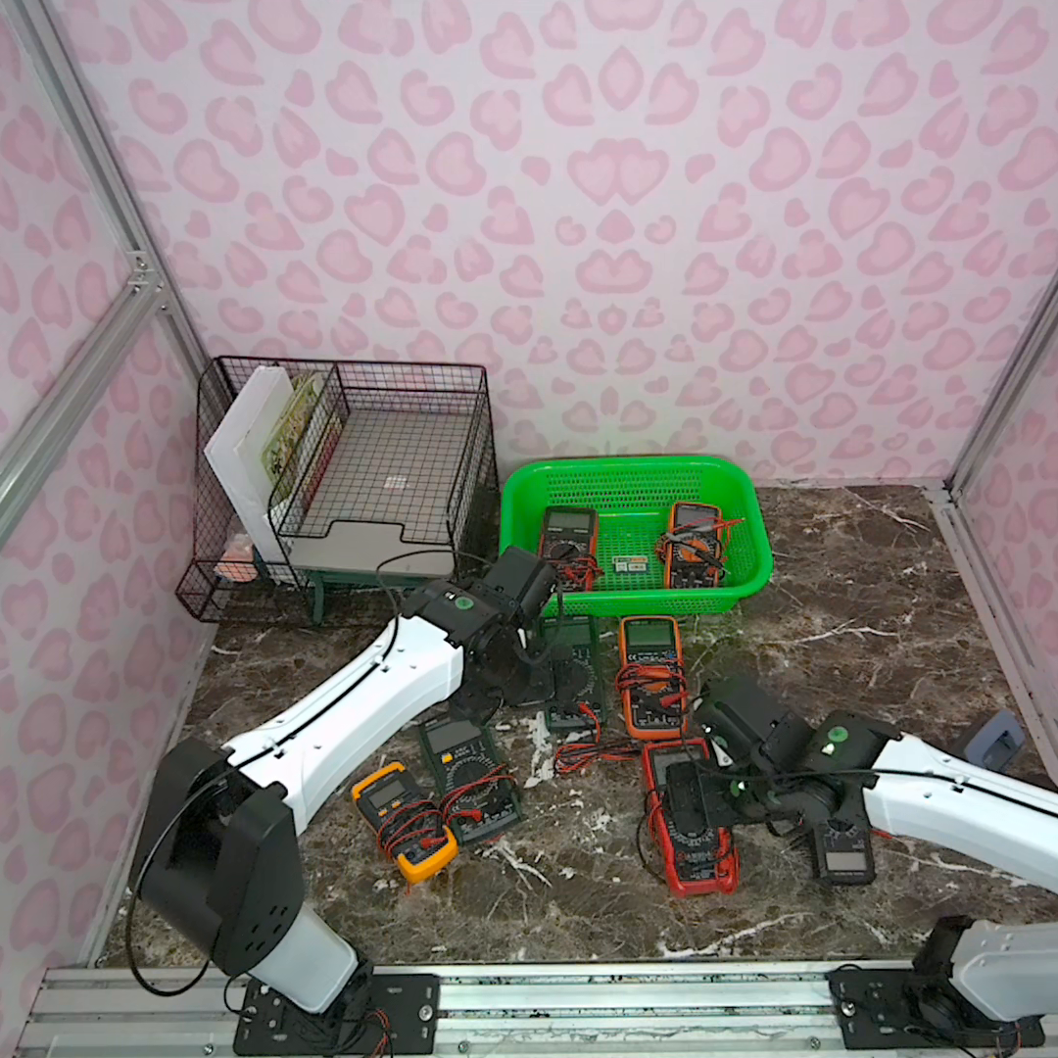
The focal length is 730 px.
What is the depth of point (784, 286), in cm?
100.5
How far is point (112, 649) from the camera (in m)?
0.905
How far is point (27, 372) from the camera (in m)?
0.770
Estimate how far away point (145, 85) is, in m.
0.811
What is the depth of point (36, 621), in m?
0.785
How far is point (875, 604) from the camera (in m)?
1.080
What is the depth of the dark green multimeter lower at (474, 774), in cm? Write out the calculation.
Endpoints: (437, 785), (511, 764)
Real span ≈ 9.2 cm
Span in the image = √((511 - 437)² + (785 - 764)²) = 77 px
Distance from the camera = focal length · real span / span in the image = 730 · 9.2 / 77 = 87.2 cm
